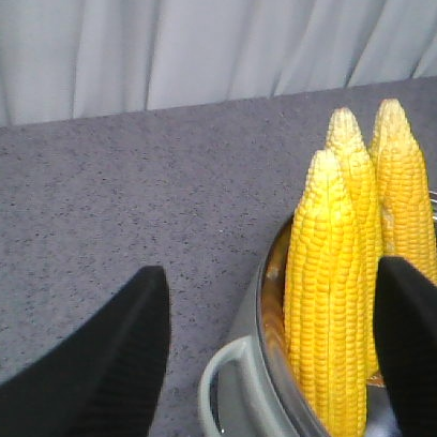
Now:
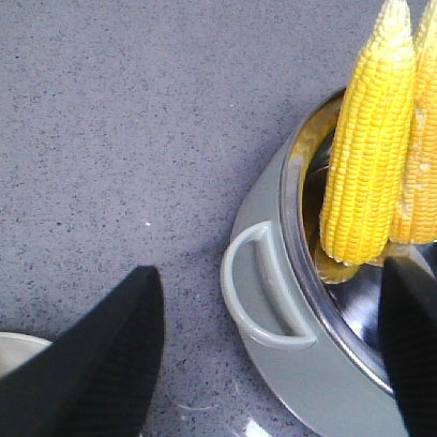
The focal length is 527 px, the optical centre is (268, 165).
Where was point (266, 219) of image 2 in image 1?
[245, 334]
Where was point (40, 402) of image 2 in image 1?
on the gripper
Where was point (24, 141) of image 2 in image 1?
[12, 284]
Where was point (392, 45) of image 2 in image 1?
[349, 148]
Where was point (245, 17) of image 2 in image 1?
[232, 150]
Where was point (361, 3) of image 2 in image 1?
hidden
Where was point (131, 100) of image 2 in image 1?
[120, 234]
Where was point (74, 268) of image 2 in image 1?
hidden
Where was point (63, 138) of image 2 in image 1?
[52, 277]
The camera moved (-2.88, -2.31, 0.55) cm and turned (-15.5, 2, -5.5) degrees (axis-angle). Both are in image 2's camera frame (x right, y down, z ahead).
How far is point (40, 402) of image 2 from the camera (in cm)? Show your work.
Same point in image 1: it moves with the camera, so can't triangulate
Estimated depth ≈ 6.7 cm
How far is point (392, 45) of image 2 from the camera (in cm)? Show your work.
Same point in image 1: (349, 148)
Lens distortion: small
Corrected for the turn = (349, 148) rotated by (15.5, -2, 5.5) degrees = (342, 9)
Disparity in x = 342 - 392 = -50 px
Pixels from centre = 342 - 268 = 74 px
Depth = (focal length × move right - pixels from centre × move ahead) / disparity = (527 × (-2.88) - 74 × 0.55) / (-50) = (-1517.76 - 40.7) / (-50) = -1558.46 / (-50) = 31.2 cm
